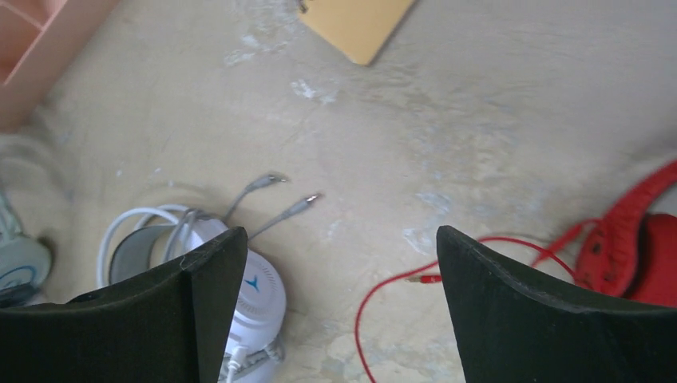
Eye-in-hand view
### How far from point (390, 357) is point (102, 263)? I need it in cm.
33.3

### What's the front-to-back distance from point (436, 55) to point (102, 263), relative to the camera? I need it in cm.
9.7

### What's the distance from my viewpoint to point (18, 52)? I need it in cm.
36.7

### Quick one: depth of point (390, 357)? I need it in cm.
34.3

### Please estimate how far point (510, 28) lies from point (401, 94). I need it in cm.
9.8

